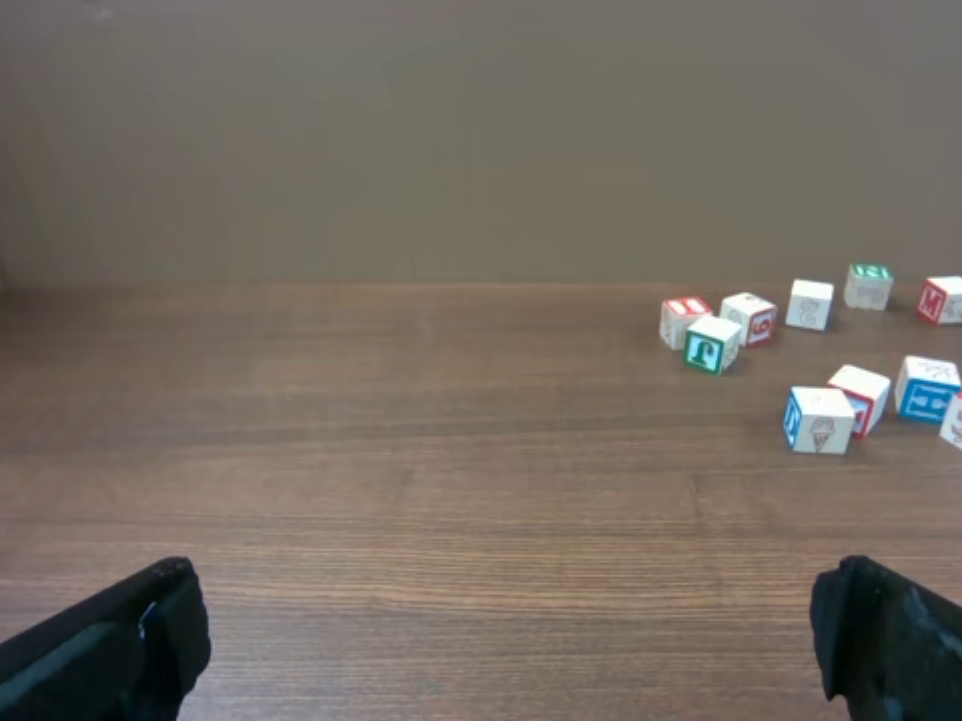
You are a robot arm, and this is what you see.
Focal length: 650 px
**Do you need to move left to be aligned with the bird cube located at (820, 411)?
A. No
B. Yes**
A

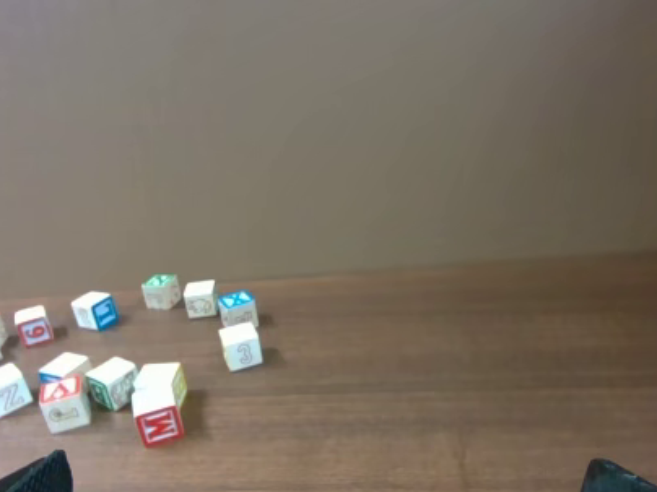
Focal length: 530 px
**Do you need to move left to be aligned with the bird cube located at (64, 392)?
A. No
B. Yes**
B

